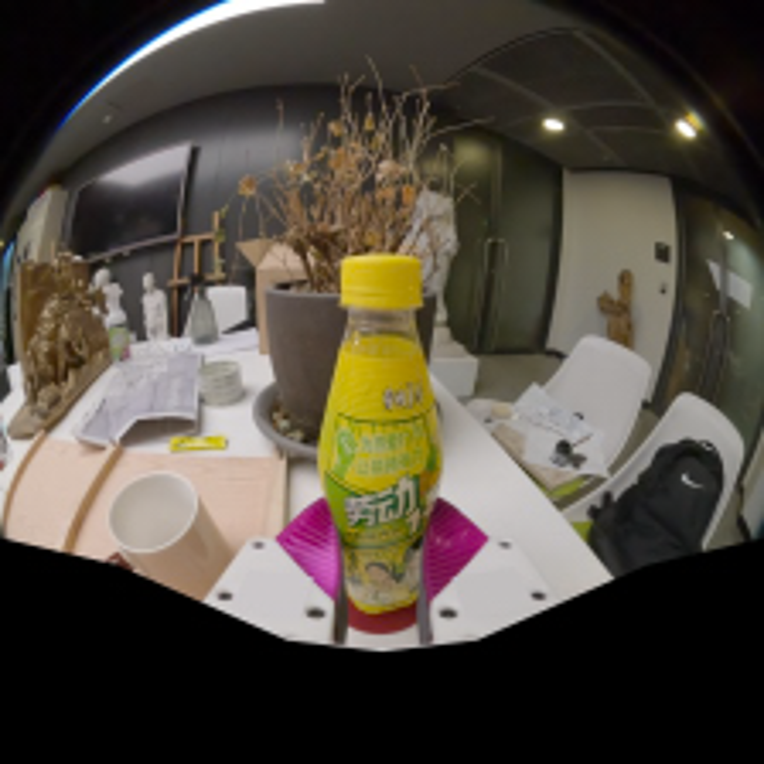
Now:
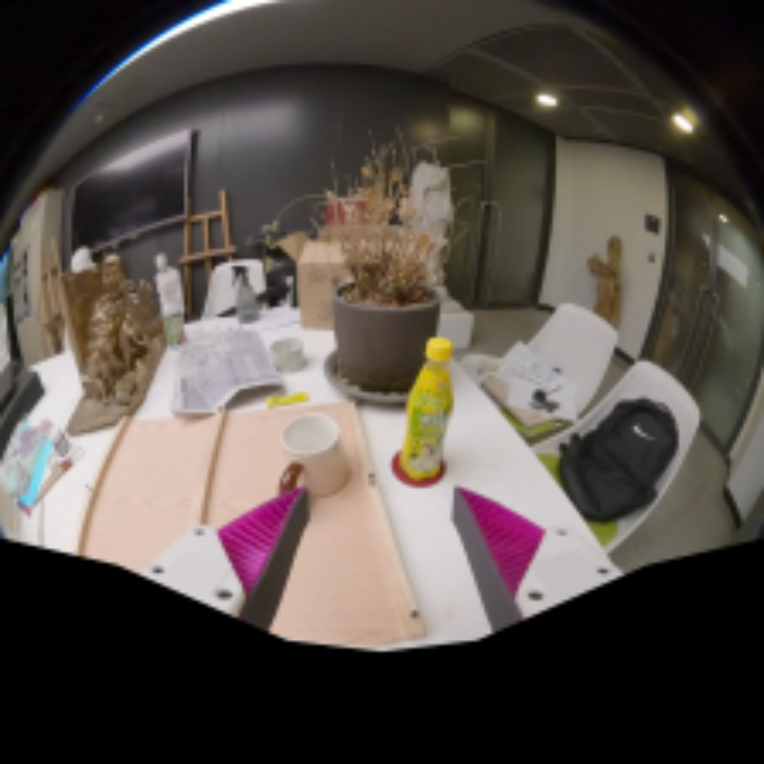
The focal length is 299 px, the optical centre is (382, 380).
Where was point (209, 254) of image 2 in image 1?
[198, 279]
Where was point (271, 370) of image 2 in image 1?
[192, 399]
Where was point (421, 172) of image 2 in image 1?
[424, 199]
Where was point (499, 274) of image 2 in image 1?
[505, 317]
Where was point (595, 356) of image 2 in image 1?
[623, 395]
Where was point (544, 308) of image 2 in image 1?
[551, 354]
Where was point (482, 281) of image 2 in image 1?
[487, 325]
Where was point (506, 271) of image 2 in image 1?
[512, 314]
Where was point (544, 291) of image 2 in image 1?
[551, 336]
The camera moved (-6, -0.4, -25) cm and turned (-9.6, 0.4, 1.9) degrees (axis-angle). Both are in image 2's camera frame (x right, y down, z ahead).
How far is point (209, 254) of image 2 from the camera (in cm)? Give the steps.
In image 1: (198, 279)
Lens distortion: too large to triangulate
Depth ~ 197.8 cm
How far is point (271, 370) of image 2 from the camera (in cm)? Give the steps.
In image 1: (192, 399)
Lens distortion: too large to triangulate
Depth ~ 68.0 cm
